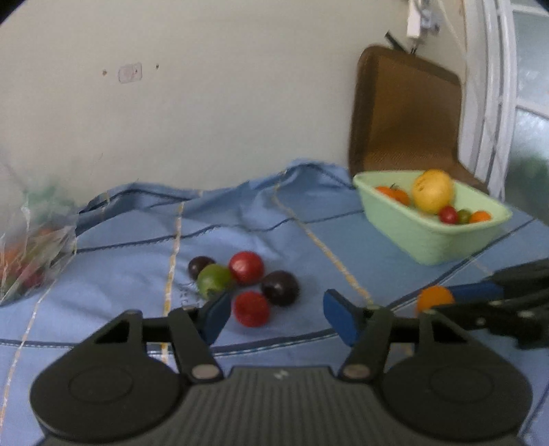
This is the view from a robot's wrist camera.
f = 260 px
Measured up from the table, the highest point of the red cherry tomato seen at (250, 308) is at 1.0 inches.
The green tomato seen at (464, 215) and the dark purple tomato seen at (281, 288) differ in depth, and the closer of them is the dark purple tomato.
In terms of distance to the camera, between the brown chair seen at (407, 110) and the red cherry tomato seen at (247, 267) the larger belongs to the brown chair.
